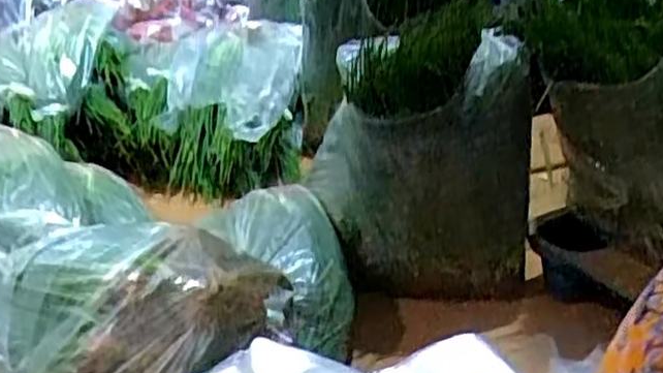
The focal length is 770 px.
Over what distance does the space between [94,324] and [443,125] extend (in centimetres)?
60.9

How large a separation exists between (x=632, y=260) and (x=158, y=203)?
40.24 inches

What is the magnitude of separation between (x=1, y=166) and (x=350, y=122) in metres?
0.729

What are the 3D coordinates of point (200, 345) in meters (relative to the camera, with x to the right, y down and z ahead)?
(-0.169, 0.206, 0.993)

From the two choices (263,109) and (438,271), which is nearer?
(438,271)

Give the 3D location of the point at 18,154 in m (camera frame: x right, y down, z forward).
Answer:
(-0.616, -0.063, 1.517)

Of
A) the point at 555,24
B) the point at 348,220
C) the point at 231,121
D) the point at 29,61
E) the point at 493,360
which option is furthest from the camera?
the point at 29,61

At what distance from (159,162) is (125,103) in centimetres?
15.8

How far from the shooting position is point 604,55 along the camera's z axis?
1.103 m

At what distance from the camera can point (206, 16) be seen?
98.33 inches

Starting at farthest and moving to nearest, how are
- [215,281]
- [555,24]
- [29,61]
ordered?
[29,61], [555,24], [215,281]

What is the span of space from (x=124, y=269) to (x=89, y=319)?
0.080 metres

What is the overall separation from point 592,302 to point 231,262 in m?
0.671

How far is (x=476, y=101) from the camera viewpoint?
1216mm

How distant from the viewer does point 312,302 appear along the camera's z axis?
3.941 ft

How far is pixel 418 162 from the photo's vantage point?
1272 mm

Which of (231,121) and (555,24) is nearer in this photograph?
(555,24)

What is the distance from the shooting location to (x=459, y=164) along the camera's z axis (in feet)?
4.240

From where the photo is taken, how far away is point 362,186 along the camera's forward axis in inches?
50.66

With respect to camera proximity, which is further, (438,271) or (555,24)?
(438,271)

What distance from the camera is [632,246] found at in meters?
1.278

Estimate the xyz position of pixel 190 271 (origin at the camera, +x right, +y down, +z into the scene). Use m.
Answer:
(-0.188, 0.113, 1.026)

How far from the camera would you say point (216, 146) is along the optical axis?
1753 mm
